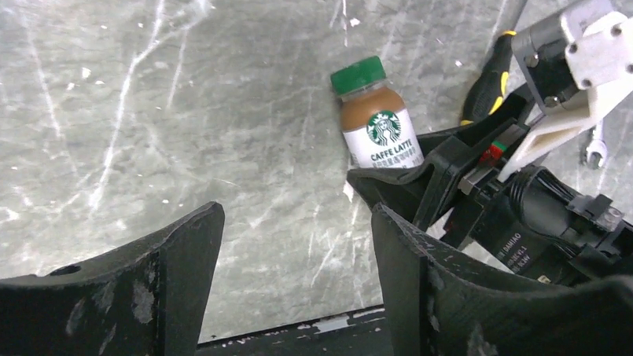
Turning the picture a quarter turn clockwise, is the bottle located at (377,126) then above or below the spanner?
Above.
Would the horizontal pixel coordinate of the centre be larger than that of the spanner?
No.
